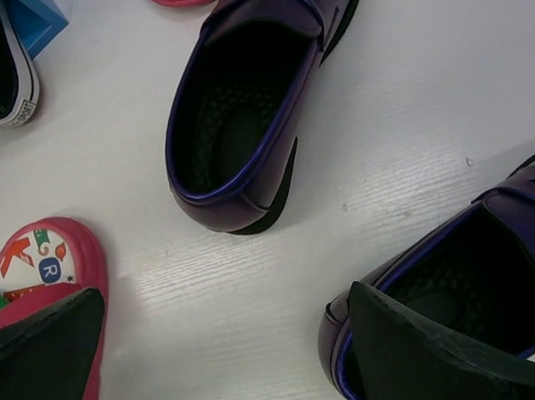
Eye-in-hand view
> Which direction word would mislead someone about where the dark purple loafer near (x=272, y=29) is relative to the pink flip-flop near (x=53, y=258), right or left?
left
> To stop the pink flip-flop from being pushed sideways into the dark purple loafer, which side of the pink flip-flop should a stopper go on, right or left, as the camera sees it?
right
